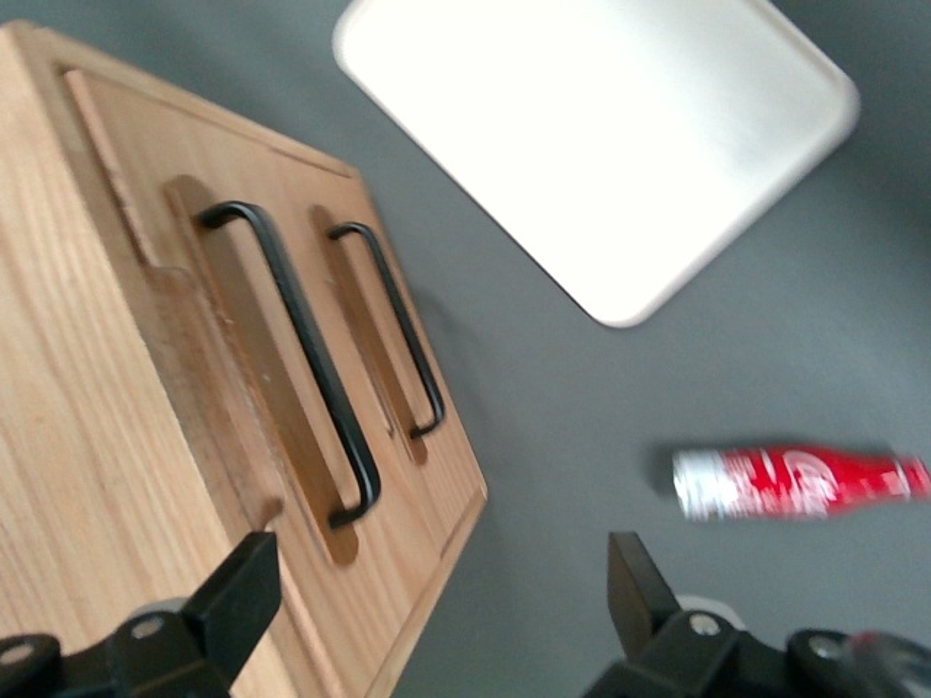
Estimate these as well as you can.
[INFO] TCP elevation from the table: 15 in.
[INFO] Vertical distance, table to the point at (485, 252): 0 in.
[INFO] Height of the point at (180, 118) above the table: 10 in.
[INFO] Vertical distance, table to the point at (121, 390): 13 in.
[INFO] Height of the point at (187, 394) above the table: 13 in.
